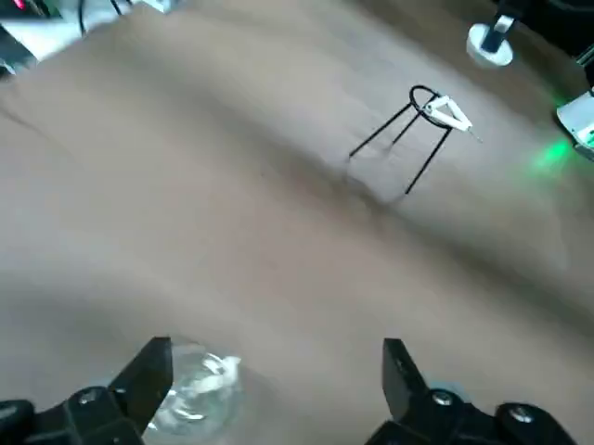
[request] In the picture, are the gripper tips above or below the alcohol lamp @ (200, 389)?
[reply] above
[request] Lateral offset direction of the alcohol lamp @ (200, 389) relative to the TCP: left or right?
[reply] left
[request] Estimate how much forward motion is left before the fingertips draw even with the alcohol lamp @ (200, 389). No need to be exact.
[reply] about 6 inches
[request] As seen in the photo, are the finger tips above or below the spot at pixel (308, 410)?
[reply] above
